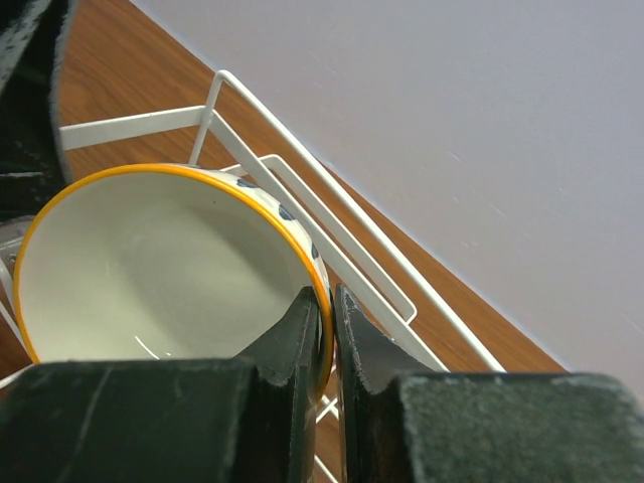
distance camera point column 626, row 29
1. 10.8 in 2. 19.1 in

1

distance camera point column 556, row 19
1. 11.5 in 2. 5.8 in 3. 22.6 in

1

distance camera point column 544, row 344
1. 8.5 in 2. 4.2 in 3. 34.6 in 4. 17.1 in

4

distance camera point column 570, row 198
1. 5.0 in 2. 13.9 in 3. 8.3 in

2

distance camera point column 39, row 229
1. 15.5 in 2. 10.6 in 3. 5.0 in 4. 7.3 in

3

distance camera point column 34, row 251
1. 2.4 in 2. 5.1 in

2

